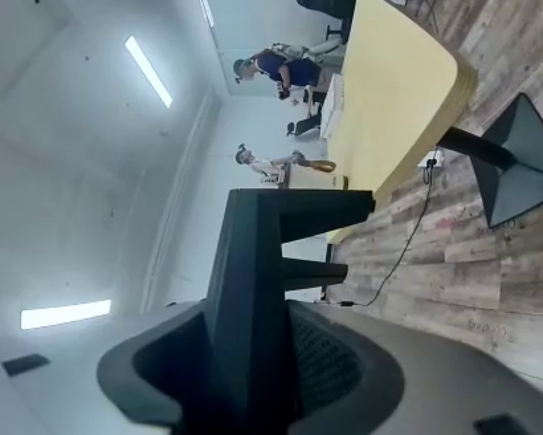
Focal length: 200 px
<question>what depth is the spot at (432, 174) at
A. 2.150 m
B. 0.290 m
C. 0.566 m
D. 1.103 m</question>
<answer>D.</answer>
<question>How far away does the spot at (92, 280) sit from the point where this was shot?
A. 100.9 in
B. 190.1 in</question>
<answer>A.</answer>
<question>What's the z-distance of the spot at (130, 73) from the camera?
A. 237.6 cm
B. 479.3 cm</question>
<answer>A.</answer>
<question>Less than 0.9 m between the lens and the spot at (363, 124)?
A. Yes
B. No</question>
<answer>A.</answer>
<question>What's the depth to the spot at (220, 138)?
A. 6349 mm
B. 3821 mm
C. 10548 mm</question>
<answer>B.</answer>
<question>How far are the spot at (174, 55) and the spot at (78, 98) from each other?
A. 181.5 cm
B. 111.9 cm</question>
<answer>A.</answer>
